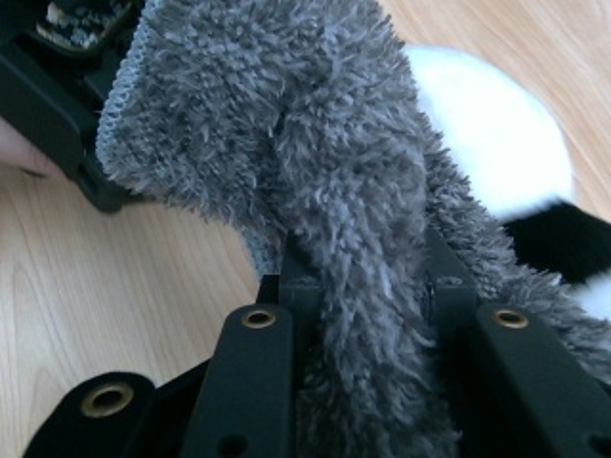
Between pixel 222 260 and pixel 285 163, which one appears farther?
pixel 222 260

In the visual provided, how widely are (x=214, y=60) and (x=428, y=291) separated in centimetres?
6.5

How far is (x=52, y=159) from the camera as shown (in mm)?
139

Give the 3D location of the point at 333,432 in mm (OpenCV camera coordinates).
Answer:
(5, 38, 76)

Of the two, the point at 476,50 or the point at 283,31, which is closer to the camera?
the point at 283,31

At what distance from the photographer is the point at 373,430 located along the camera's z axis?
7.3 centimetres

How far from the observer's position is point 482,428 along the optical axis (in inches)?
2.60

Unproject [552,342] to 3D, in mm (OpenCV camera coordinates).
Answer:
(39, 18, 64)

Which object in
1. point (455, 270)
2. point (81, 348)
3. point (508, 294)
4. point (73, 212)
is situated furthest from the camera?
point (73, 212)

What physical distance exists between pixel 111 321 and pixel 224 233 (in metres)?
0.076

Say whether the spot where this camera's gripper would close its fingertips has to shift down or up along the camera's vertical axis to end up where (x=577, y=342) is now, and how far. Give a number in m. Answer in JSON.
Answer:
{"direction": "down", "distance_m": 0.019}

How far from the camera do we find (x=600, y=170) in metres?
0.270

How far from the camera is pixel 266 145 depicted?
3.63 inches

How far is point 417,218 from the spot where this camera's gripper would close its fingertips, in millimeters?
32

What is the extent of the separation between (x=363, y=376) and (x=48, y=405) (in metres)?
0.205

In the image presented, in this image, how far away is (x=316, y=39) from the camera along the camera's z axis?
87mm

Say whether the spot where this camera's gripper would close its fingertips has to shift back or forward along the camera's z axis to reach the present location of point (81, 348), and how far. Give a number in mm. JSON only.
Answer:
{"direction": "forward", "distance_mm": 110}

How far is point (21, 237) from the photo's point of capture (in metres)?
0.240

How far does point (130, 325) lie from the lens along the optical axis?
227 millimetres

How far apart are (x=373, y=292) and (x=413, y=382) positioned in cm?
1.8

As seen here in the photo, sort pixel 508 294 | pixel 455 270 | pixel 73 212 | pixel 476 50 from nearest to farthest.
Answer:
pixel 455 270 < pixel 508 294 < pixel 73 212 < pixel 476 50

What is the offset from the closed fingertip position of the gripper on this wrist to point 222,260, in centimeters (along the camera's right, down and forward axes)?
(-6.1, 1.2, 12.8)

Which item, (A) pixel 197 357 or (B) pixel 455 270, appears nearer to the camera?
(B) pixel 455 270

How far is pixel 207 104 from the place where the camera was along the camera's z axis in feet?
0.302

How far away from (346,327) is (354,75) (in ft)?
0.169

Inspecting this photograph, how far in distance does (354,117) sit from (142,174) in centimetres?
5.1

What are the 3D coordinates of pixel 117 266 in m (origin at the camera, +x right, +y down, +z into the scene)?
(-0.105, 0.021, 0.236)
